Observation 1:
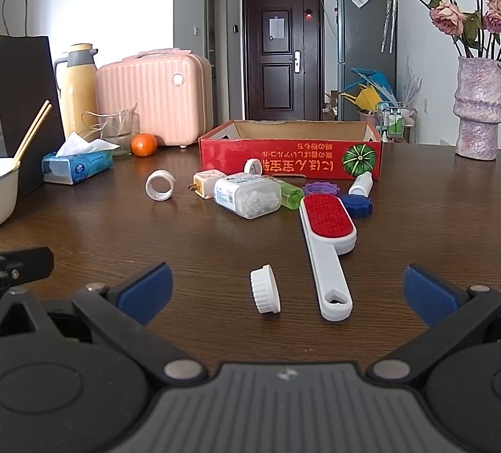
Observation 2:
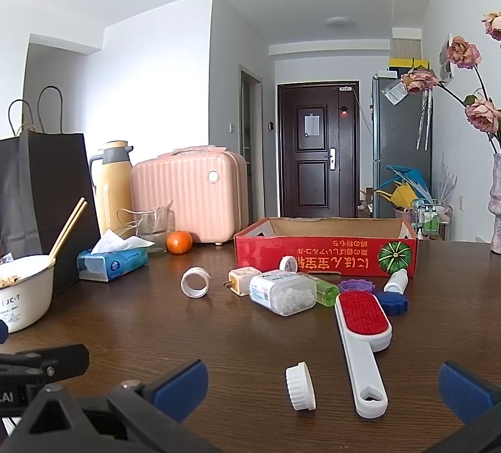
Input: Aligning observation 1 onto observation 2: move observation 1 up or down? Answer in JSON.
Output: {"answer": "down"}
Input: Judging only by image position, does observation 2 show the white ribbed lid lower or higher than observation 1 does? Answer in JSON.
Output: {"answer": "lower"}
